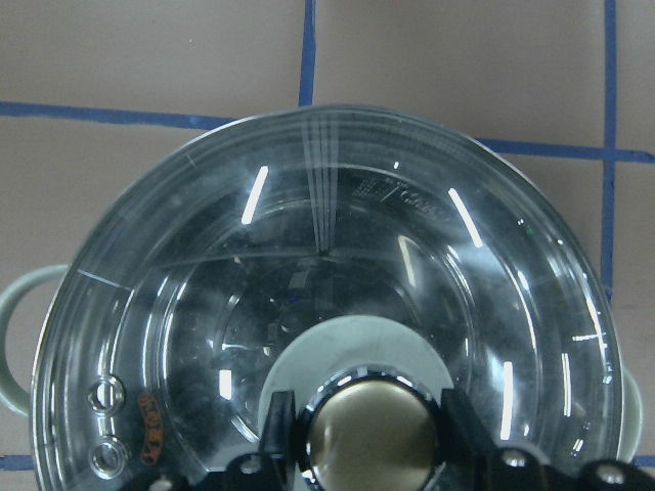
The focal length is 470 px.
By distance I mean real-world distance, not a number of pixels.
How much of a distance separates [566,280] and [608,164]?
0.217 meters

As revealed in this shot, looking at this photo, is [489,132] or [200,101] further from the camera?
[489,132]

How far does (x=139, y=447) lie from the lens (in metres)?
0.194

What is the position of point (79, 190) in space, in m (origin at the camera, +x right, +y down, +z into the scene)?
(-0.174, -0.037, 0.325)

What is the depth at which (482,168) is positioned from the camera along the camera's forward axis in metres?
0.197

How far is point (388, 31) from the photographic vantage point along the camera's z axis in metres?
0.354

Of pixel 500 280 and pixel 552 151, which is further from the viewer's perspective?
pixel 552 151

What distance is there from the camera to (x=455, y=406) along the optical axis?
0.462 feet

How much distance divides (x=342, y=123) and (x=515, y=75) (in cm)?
23.1

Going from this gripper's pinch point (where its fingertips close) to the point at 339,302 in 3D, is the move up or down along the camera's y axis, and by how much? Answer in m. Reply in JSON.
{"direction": "up", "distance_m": 0.033}

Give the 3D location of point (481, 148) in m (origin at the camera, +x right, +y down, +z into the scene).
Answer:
(0.061, -0.039, 0.195)

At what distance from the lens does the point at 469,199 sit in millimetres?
204

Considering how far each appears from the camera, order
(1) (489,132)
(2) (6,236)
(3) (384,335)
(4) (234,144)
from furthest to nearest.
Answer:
(1) (489,132)
(2) (6,236)
(4) (234,144)
(3) (384,335)

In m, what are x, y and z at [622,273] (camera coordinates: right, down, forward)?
(0.225, 0.022, 0.365)

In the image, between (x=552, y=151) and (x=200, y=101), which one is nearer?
(x=200, y=101)

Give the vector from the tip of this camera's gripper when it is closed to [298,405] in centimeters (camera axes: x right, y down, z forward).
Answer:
(-2.4, -0.3, 0.4)

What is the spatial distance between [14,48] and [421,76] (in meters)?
0.288

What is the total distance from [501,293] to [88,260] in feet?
0.573

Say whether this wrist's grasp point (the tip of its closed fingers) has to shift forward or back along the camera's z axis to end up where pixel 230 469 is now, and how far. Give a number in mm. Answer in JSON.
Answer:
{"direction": "back", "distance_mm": 49}

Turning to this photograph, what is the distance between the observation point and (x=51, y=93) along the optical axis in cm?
32.6

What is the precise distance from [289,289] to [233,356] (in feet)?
0.124

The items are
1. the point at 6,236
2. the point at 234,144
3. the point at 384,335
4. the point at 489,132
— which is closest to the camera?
the point at 384,335

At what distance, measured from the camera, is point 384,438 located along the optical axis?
0.140 m

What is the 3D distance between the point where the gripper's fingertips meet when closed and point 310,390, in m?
0.021

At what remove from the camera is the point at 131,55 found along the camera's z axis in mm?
333

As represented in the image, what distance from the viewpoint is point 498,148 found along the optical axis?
1.179ft

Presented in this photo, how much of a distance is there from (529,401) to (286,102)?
0.250m
